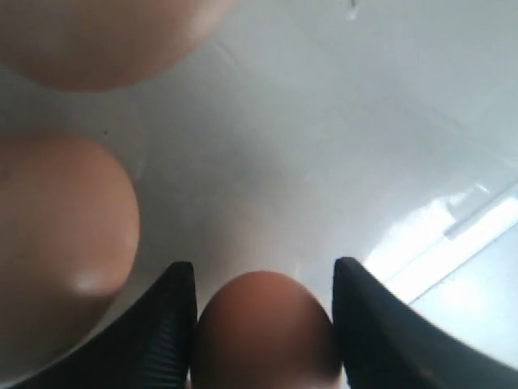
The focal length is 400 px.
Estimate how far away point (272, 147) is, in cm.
12.0
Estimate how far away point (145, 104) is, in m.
0.10
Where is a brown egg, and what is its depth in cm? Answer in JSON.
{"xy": [265, 335], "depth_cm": 9.8}
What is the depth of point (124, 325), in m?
0.08
